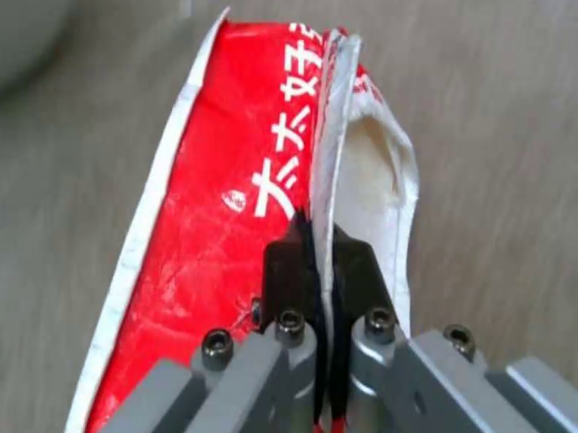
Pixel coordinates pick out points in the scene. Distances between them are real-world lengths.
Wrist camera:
Q: Based on this photo, what's the distance between the spot at pixel x=141, y=293 and the spot at pixel x=306, y=239?
A: 7.2 centimetres
Q: How far away from the viewer does the spot at pixel x=141, y=293 sit?
A: 14.4 centimetres
Q: If you stretched a string from the spot at pixel x=442, y=79 straight to the spot at pixel x=501, y=243, how long would it be?
A: 10.4 centimetres
Q: How distant is the spot at pixel x=403, y=4 from the spot at pixel x=570, y=58?
A: 12.0 centimetres
Q: What's the z-distance of the spot at pixel x=570, y=58 from the camera?
A: 23.6 centimetres
